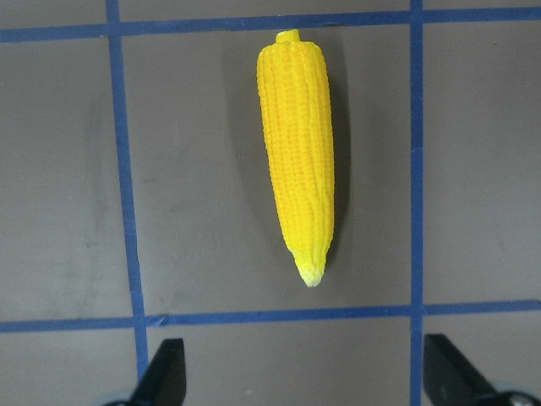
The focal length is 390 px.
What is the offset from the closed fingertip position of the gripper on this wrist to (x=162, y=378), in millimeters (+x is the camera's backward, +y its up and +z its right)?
(43, 6, -45)

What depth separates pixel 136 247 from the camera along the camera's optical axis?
0.325 m

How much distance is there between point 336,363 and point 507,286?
0.523 ft

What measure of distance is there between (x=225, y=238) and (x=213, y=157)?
2.65 inches

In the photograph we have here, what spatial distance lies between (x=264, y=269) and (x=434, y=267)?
14.3 centimetres

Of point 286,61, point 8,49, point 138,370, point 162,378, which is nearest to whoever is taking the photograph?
point 162,378

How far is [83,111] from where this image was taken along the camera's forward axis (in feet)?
1.014

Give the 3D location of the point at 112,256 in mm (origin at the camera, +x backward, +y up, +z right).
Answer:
(-326, -43, -133)

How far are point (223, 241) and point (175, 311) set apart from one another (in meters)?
0.074

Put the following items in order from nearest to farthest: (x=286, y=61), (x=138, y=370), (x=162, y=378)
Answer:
(x=162, y=378) → (x=286, y=61) → (x=138, y=370)

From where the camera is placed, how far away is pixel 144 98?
0.308 meters

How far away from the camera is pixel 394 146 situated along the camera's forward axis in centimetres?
31.5

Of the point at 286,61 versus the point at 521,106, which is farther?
the point at 521,106

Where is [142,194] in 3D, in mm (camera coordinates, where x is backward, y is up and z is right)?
(-319, 8, -105)

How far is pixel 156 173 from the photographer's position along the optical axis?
1.039 feet

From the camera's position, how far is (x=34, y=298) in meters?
0.330

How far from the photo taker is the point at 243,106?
310 millimetres

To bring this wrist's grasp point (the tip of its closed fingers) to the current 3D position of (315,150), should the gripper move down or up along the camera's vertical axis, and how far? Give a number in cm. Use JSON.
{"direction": "up", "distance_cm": 9.6}

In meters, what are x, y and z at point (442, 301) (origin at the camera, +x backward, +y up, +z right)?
(-0.333, -0.083, 0.145)

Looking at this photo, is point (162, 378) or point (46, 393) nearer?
point (162, 378)

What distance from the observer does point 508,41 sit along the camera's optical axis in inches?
11.94

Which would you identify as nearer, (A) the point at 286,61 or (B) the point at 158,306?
(A) the point at 286,61

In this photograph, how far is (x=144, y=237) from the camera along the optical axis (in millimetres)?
324

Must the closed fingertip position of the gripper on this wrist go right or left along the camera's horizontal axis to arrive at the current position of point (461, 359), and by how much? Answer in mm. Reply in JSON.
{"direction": "right", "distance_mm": 48}

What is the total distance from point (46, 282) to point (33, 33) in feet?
0.655

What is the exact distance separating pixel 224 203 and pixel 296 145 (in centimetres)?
8.3

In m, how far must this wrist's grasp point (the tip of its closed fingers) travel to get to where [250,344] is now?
0.190
